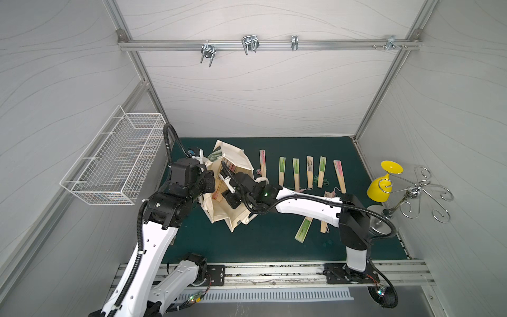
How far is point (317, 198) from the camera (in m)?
0.522
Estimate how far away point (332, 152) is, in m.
1.183
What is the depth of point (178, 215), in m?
0.438
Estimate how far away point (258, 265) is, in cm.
78.2
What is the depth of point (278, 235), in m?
0.850
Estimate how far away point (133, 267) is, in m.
0.379
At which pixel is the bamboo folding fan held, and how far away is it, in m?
(282, 160), 1.124 m
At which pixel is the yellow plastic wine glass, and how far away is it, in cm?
(379, 189), 68.7 cm
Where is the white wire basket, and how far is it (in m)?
(138, 139), 0.792 m
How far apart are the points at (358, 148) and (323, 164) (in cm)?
33.3
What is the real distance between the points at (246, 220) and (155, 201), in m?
0.374
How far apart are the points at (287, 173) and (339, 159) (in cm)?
33.4
